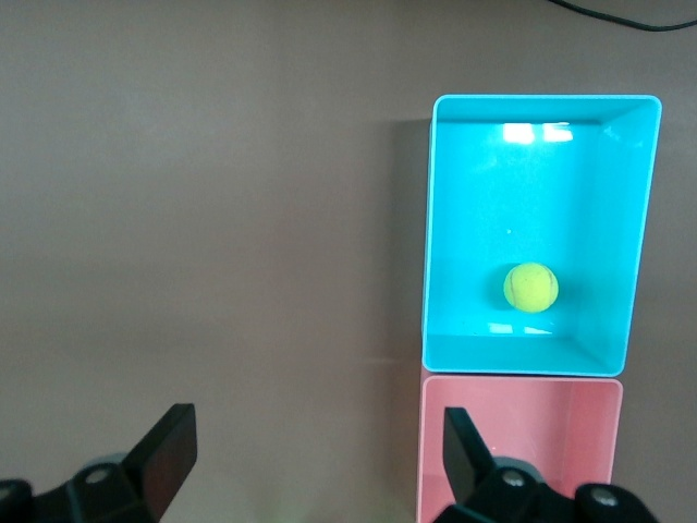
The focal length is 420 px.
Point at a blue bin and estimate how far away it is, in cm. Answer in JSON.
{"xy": [540, 179], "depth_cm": 55.7}
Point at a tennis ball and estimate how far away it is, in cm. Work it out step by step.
Position in the image: (530, 288)
Endpoints: (530, 263), (530, 312)
Span in pixels = 312 - 263 = 49 px
True span ≈ 6.3 cm
Depth = focal length · true span / span in pixels = 420 · 6.3 / 49 = 54.0 cm
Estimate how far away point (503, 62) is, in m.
0.527
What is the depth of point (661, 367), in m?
0.595
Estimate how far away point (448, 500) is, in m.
0.653
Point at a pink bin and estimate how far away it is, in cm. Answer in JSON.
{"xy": [555, 424], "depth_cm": 62.0}
